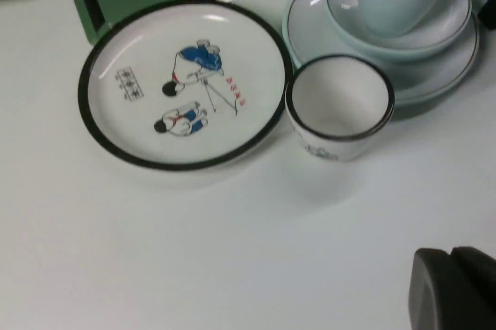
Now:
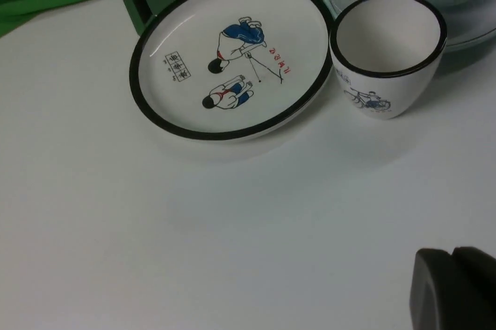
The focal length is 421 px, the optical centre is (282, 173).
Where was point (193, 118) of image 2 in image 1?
[144, 142]
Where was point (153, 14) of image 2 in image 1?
[106, 22]
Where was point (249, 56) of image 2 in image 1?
[206, 82]
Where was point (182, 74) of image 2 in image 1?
[134, 93]
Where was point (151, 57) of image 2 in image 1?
[103, 71]
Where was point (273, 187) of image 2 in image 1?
[220, 223]
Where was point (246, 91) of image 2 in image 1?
[200, 119]
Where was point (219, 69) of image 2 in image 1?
[174, 92]
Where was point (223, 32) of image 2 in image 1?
[180, 53]
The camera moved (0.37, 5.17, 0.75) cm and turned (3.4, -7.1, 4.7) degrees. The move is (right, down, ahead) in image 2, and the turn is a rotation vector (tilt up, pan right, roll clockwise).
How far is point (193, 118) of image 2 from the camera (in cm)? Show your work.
In image 1: (144, 142)
Lens distortion: small
Corrected for the turn = (144, 142) rotated by (-3.4, 7.1, -4.7) degrees = (199, 177)
Disparity in y = 177 - 118 = 59 px
Pixels from centre = 177 - 173 = 4 px
Depth = (focal length · move down - pixels from centre · move ahead) / disparity = (421 · 5.17 - 4 · 0.75) / 59 = (2176.57 - 3) / 59 = 2173.57 / 59 = 36.8 cm
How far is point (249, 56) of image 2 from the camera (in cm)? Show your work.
In image 1: (206, 82)
Lens distortion: small
Corrected for the turn = (206, 82) rotated by (-3.4, 7.1, -4.7) degrees = (253, 113)
Disparity in y = 113 - 56 = 57 px
Pixels from centre = 113 - 173 = -60 px
Depth = (focal length · move down - pixels from centre · move ahead) / disparity = (421 · 5.17 - (-60) · 0.75) / 57 = (2176.57 - (-45)) / 57 = 2221.57 / 57 = 39.0 cm
